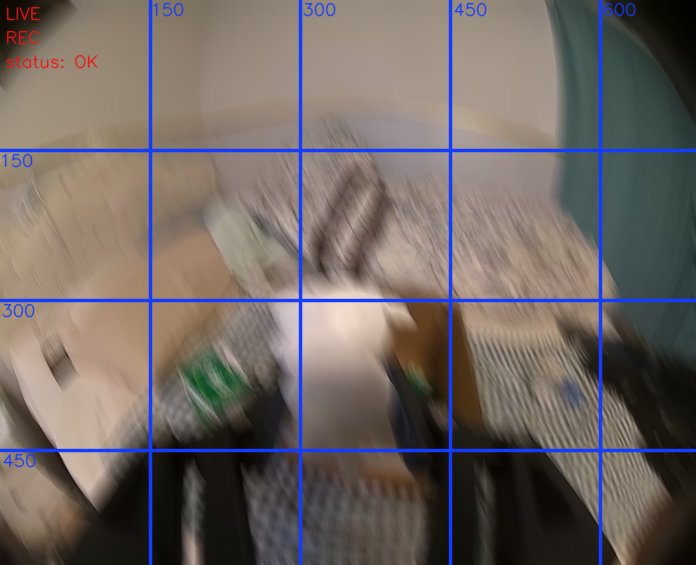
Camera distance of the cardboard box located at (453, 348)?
Approx. 39.9 centimetres.
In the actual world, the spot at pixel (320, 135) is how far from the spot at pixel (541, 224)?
Approx. 88.6 centimetres.
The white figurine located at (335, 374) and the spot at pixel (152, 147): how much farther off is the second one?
Approx. 93.1 centimetres.
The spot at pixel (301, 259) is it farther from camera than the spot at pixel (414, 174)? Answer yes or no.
No.
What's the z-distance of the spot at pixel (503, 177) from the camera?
Approx. 104.7 centimetres.
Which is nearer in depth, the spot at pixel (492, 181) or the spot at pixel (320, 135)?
The spot at pixel (320, 135).
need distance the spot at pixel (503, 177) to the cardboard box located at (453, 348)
Approx. 113.4 centimetres.
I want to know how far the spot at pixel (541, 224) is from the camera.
Approx. 72.1 centimetres.
